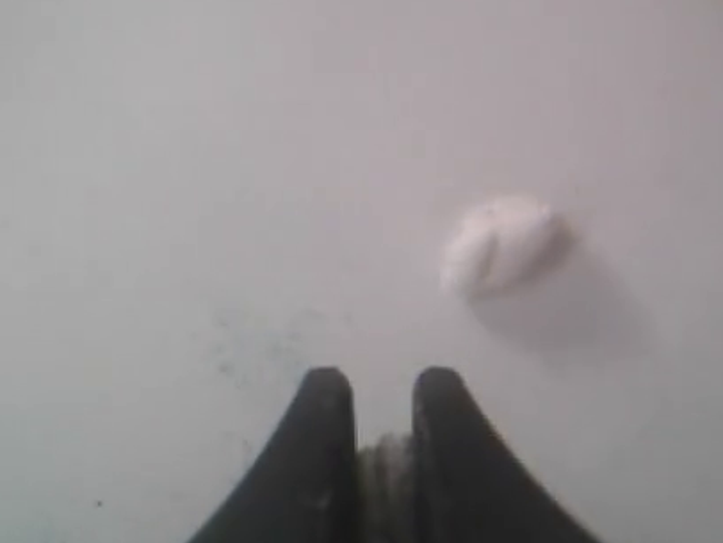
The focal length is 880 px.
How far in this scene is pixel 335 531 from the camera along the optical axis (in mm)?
85

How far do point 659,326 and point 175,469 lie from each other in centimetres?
11.7

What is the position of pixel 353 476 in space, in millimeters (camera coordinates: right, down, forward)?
(-1, 21, 91)

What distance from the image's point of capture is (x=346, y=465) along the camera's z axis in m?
0.095

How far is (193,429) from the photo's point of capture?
0.210 m

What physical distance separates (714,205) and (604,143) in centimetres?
2.9

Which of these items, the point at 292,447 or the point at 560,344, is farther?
the point at 560,344

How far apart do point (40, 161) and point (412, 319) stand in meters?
0.100

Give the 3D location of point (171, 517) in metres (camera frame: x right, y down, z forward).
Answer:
(-0.044, 0.057, 0.209)

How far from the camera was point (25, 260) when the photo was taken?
8.54 inches

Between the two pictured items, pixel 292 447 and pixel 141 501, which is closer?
pixel 292 447

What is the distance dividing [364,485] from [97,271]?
0.143m

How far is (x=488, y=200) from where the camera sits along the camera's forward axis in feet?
0.682

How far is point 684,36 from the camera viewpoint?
0.207m

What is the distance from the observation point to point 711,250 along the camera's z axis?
0.667ft

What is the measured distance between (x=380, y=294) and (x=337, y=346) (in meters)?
0.016

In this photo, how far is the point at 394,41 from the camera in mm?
213

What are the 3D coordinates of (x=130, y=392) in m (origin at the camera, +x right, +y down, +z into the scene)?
(-0.055, 0.029, 0.212)

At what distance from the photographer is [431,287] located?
208 millimetres

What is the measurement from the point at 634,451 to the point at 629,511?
0.013m
